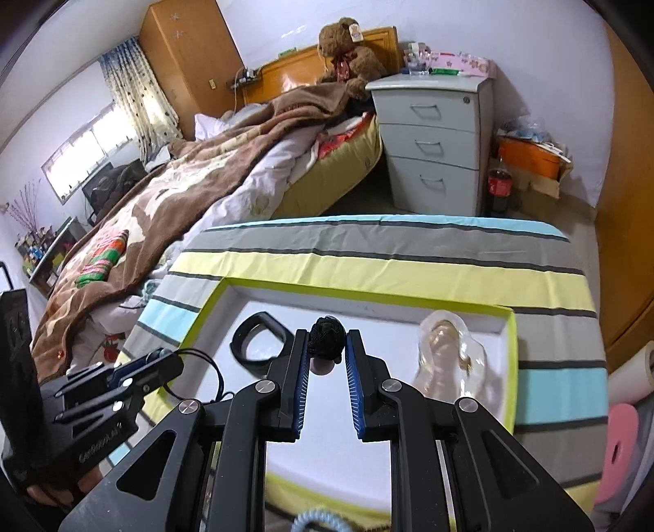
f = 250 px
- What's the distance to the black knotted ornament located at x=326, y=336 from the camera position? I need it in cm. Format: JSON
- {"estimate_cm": 11.5}
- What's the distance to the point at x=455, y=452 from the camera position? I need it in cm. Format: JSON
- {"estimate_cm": 5.6}
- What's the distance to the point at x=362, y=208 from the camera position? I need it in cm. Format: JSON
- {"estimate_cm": 109.5}
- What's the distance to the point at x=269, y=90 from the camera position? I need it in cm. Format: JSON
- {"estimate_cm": 148.5}
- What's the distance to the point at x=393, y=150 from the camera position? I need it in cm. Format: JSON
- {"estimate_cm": 86.2}
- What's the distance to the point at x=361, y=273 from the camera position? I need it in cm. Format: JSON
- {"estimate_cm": 25.2}
